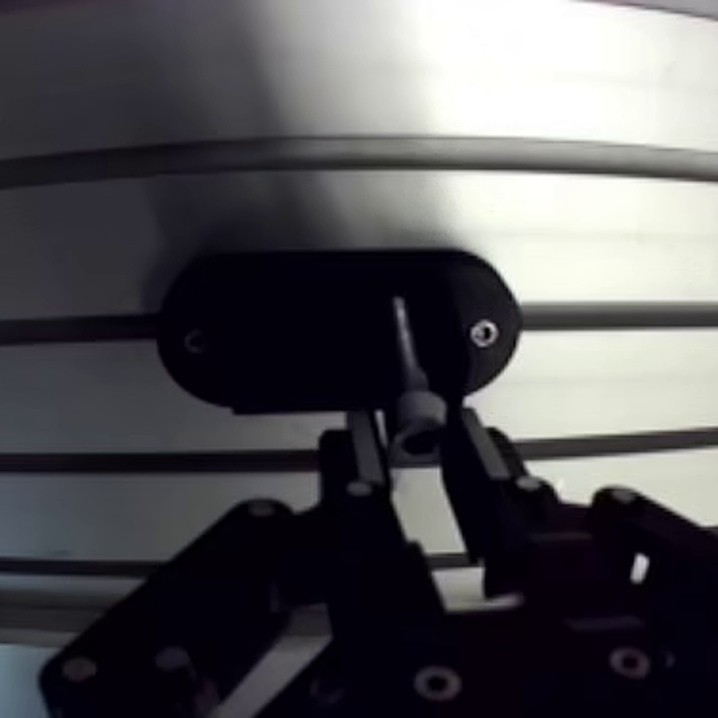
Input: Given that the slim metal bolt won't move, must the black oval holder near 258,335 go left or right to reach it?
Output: Right.
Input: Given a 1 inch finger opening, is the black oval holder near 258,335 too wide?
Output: Yep.
